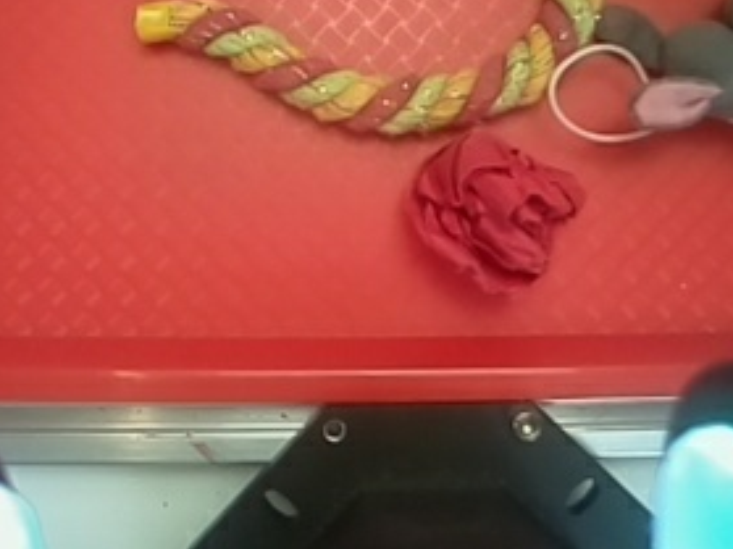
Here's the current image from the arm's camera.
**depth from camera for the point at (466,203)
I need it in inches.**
10 inches.

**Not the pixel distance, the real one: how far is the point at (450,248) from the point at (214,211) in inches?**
3 inches.

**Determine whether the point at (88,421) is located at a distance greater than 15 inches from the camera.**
No.

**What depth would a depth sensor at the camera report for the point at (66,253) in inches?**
11 inches.

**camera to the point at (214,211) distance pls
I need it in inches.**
11 inches.

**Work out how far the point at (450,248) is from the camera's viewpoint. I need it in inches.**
10 inches.

